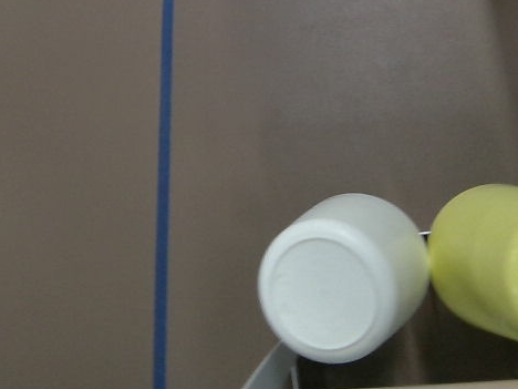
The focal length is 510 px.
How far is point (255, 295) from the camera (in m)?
0.363
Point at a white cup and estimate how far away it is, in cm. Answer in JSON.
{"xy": [342, 277], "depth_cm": 20.4}
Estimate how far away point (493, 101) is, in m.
0.361
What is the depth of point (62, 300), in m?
0.391
